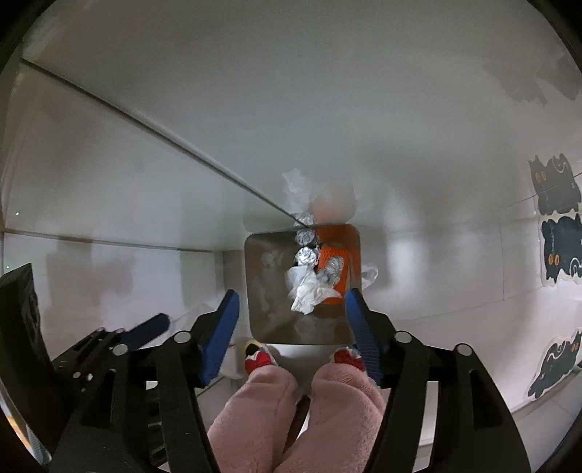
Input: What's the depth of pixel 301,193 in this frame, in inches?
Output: About 7.3 inches from the camera.
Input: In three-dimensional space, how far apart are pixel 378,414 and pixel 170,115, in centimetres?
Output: Looks like 51.9 centimetres.
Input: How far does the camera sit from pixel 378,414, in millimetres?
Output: The depth is 318 millimetres.
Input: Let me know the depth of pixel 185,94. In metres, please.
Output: Roughly 0.058 metres from the viewpoint.
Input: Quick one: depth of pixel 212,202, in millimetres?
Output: The depth is 192 millimetres.
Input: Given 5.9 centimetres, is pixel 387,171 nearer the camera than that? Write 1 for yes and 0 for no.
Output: 0
